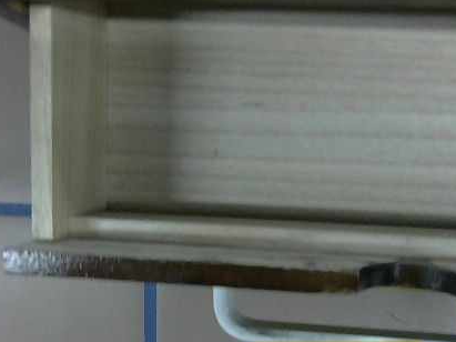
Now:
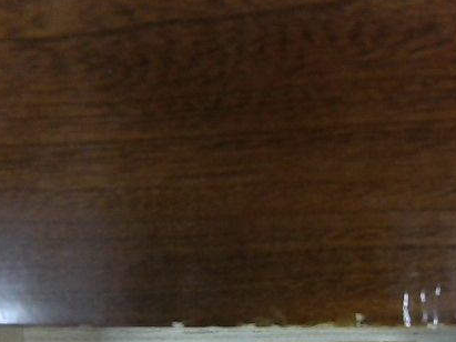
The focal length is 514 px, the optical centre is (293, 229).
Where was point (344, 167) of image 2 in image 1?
out of view
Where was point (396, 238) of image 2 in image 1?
out of view
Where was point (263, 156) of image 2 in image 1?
out of view
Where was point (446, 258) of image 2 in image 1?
out of view
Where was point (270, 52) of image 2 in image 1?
out of view
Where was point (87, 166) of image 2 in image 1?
out of view
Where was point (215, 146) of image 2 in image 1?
out of view
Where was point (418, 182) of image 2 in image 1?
out of view
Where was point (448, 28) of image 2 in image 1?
out of view
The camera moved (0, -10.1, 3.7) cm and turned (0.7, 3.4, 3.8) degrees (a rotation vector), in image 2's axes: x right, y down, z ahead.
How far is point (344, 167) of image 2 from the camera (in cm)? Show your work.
Match in image 1: out of view, so can't triangulate
Depth ≈ 12.9 cm
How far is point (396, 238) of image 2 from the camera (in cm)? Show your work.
Match in image 1: out of view, so can't triangulate
Depth ≈ 12.9 cm
